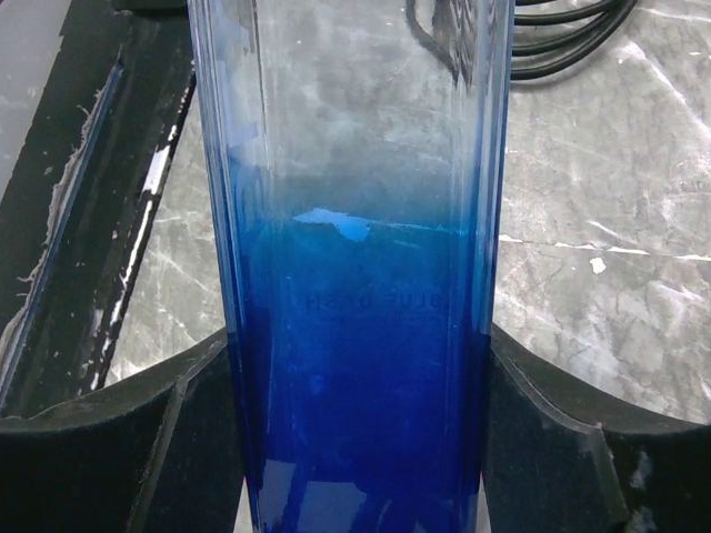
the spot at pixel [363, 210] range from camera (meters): 0.10
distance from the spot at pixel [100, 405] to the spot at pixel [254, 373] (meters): 0.04
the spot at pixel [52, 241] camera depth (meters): 0.32
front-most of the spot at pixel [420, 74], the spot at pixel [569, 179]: spot at pixel [420, 74]
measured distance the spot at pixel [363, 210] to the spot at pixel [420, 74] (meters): 0.03
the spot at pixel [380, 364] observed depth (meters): 0.11
